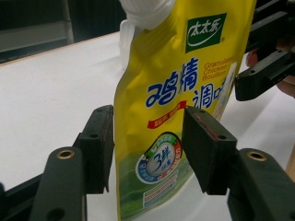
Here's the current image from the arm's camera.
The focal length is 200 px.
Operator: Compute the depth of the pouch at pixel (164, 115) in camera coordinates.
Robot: approx. 5.3 inches
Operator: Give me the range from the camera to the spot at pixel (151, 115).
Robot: approx. 5.0 inches
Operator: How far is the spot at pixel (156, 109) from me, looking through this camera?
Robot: approx. 5.0 inches
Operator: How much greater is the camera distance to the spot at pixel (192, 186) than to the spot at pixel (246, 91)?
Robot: approx. 2.9 inches
